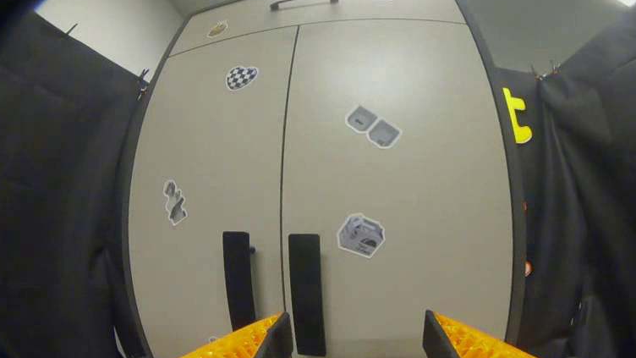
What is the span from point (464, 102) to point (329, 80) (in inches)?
6.43

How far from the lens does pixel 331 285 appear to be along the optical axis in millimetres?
257

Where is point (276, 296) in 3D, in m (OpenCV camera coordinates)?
(-0.048, 0.140, 0.265)

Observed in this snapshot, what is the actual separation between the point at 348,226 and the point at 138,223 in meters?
0.299

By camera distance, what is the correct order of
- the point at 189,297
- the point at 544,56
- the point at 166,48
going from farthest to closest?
1. the point at 544,56
2. the point at 166,48
3. the point at 189,297

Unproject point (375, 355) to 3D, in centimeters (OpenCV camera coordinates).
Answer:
(5.4, 21.2, 22.7)

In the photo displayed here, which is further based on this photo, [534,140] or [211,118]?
[534,140]

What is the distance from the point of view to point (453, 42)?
0.297 m

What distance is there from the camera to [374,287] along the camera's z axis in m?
0.247

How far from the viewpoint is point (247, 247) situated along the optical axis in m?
0.247

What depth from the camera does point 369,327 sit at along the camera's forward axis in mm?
238

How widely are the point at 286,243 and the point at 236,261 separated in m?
0.058

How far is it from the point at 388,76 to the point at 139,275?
1.480 feet

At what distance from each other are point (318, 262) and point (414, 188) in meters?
0.127

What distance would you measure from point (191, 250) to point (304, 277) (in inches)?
6.13

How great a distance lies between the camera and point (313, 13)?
358 mm

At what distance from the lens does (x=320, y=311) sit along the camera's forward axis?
231mm

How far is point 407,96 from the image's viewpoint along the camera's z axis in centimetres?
28.9

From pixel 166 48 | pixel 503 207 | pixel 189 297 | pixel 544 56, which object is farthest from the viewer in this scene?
pixel 544 56

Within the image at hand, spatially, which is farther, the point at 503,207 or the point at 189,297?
the point at 189,297

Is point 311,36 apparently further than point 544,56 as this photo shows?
No

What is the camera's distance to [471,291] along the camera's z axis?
22.2 cm

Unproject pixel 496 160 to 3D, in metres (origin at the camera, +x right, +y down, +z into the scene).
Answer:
(0.190, -0.027, 0.248)
